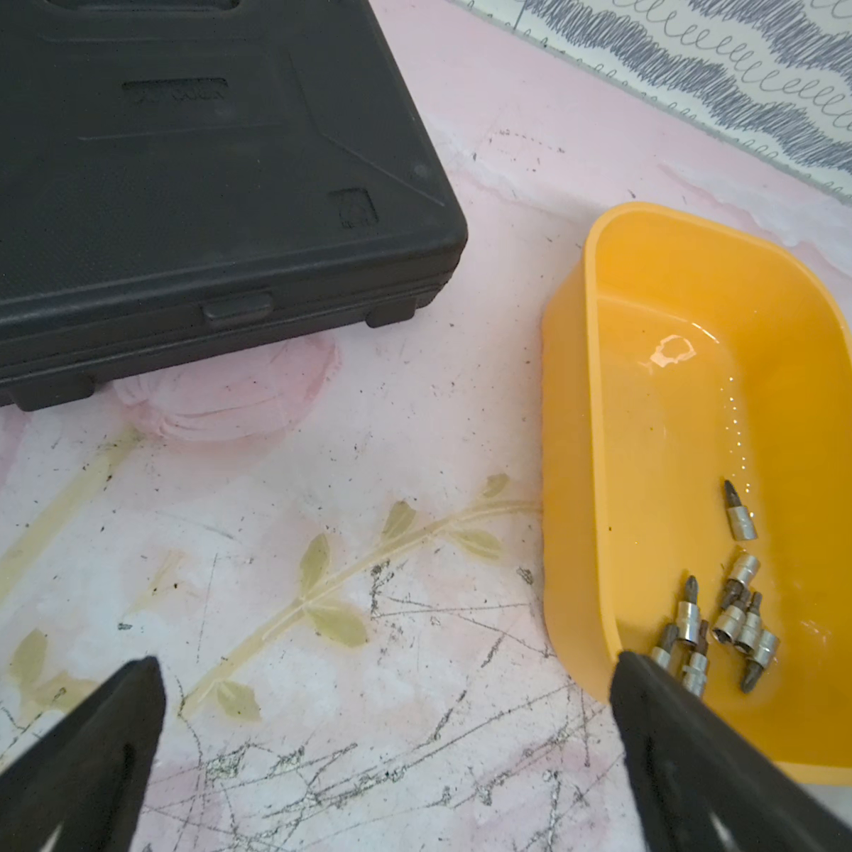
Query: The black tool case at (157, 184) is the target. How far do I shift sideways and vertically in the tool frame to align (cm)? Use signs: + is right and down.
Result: -9.2, -7.8
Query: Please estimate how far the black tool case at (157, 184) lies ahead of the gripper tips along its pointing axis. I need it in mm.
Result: 147
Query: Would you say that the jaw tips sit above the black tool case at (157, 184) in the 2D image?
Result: no
